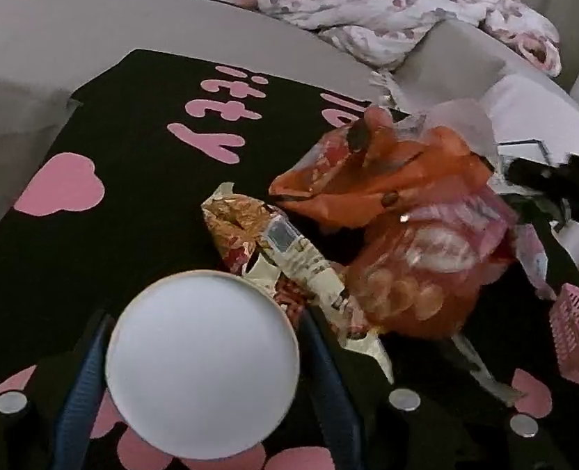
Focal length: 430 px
**Question:** Which has more distance from the camera: the surface at 163,46 or the surface at 282,231?
**Answer:** the surface at 163,46

**Question:** Camera-to-surface at 353,297 range? Report lengths in inches.
**Answer:** 9.1 inches

**Question:** What is the depth value of the surface at 343,288? Report lengths in inches.
**Answer:** 9.2 inches

**Question:** How far is it from the surface at 69,121 over to the surface at 369,242? Report lengths in inches.
**Answer:** 10.5 inches

